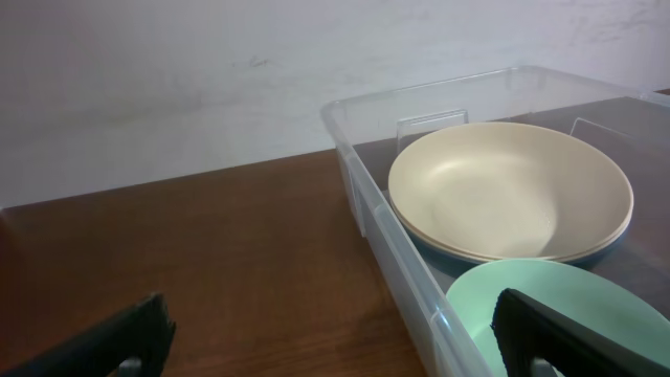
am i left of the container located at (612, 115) yes
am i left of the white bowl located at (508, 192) yes
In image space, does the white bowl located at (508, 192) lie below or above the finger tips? above
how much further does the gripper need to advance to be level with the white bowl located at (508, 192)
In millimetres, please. 259 mm
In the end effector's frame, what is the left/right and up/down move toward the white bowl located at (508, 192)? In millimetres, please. right: 188 mm and down: 92 mm
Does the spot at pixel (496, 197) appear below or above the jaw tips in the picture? above
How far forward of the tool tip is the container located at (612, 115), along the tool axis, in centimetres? 25.4 cm
